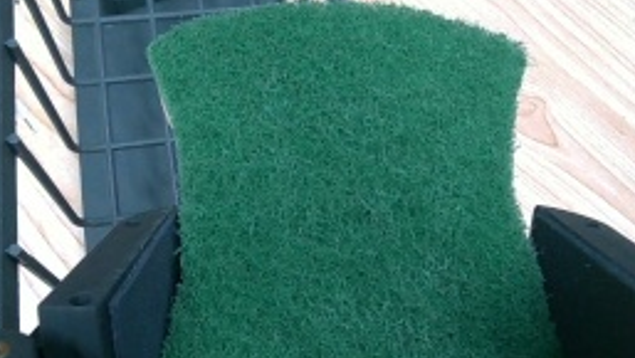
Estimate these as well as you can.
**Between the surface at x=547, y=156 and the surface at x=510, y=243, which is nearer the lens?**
surface at x=510, y=243

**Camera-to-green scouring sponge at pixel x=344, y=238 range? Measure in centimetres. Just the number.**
8.4

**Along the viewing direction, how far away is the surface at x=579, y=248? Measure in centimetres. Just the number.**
8.2

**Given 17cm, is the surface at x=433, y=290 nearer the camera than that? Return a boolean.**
True

